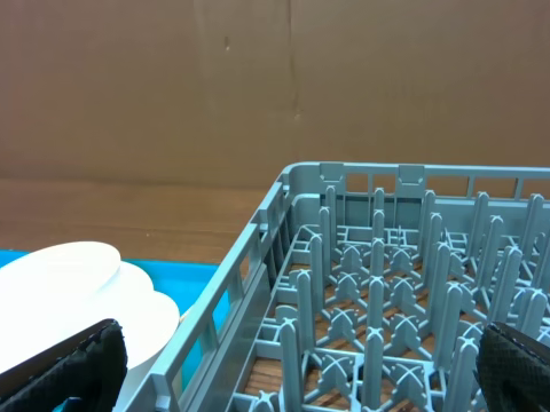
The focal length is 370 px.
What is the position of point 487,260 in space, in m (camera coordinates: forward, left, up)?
(0.355, -0.212, -0.054)

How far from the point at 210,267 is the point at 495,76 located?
452 mm

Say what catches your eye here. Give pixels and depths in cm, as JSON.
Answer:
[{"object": "white plate", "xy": [63, 292], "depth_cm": 34.9}]

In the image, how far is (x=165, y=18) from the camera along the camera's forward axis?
1.895ft

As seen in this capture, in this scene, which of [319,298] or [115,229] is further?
[115,229]

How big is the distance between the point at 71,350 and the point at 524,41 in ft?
1.907

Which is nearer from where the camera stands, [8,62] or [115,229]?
[115,229]

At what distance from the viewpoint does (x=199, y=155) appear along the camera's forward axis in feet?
2.189

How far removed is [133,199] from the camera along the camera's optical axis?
66.1cm

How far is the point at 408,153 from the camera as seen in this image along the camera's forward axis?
56.3 centimetres

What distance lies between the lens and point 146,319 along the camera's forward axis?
0.255 m

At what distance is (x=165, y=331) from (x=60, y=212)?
0.493 metres

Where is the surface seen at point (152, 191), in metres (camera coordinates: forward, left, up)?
(0.688, 0.219, 0.026)

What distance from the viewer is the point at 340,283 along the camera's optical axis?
0.377 metres

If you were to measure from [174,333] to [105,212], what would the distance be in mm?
464

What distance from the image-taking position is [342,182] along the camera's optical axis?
1.484ft

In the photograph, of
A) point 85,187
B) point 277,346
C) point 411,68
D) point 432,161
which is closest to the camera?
point 277,346

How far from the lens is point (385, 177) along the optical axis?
0.462 meters
